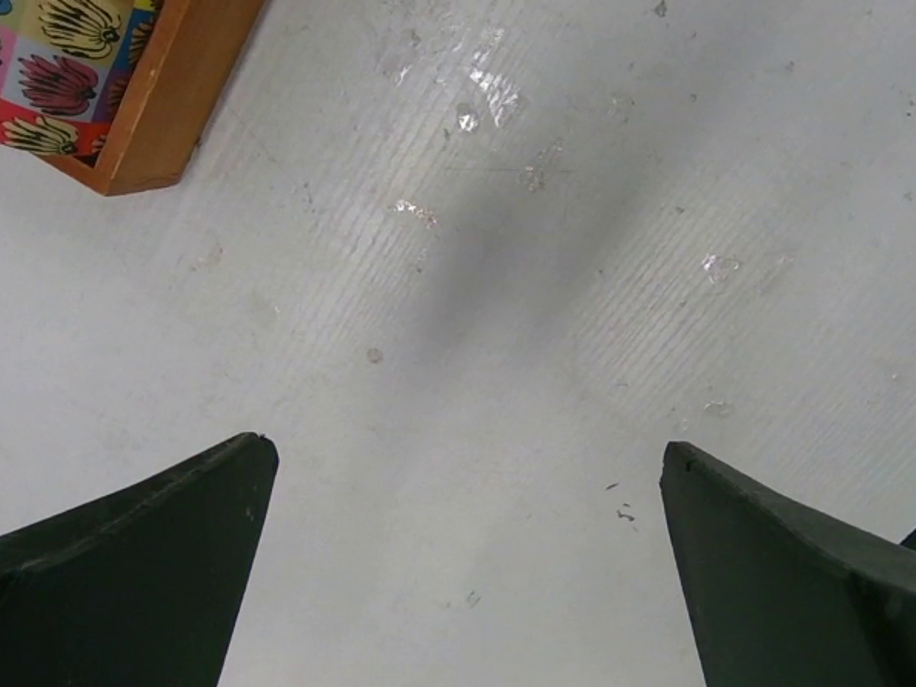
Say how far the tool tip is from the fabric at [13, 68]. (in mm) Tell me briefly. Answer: Around 158 mm, I'd say.
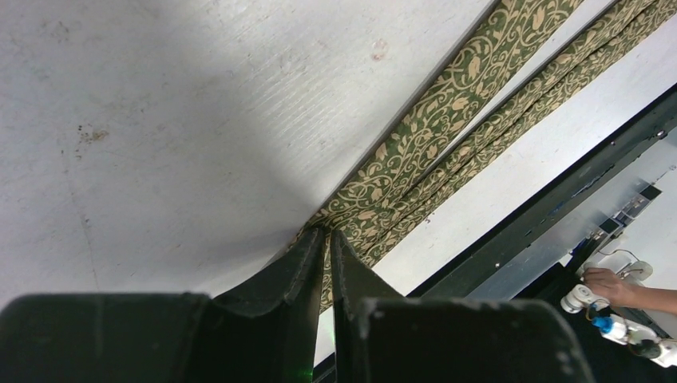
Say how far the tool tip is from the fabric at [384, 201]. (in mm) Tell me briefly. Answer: Around 31 mm, I'd say.
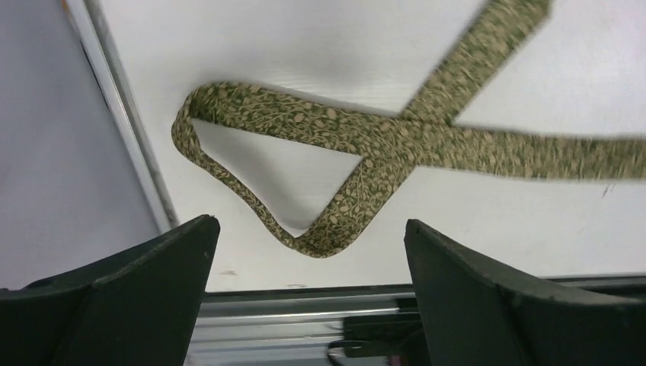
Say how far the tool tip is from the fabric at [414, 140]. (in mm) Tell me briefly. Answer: Around 129 mm, I'd say.
